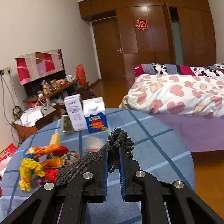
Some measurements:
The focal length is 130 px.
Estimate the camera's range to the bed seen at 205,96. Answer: The depth is 66.2 centimetres.
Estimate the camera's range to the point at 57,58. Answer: The depth is 180.3 centimetres.
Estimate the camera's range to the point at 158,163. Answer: The depth is 26.4 centimetres.
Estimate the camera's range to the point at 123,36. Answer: The depth is 285.0 centimetres.
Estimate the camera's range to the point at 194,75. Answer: The depth is 130.4 centimetres.
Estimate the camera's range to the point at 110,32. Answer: The depth is 335.1 centimetres.
